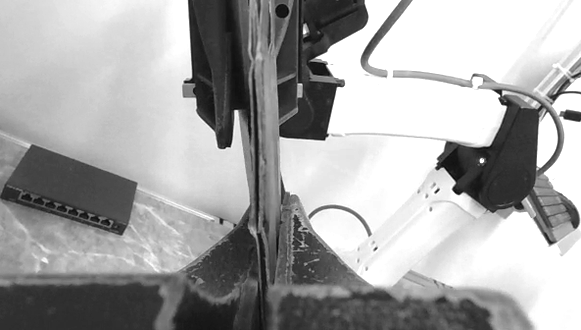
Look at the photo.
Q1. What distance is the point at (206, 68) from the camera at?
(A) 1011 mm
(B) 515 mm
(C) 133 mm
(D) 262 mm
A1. (D) 262 mm

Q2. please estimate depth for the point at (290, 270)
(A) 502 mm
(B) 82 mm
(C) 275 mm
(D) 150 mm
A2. (B) 82 mm

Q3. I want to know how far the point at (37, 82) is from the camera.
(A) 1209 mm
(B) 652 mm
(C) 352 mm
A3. (B) 652 mm

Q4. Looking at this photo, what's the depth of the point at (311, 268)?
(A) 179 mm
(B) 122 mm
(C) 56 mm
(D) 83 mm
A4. (D) 83 mm

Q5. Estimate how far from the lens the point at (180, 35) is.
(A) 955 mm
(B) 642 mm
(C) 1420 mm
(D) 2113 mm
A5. (B) 642 mm

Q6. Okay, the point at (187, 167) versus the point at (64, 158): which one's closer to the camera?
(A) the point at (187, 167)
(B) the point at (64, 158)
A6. (B) the point at (64, 158)

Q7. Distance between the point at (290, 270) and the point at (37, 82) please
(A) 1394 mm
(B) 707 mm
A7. (B) 707 mm

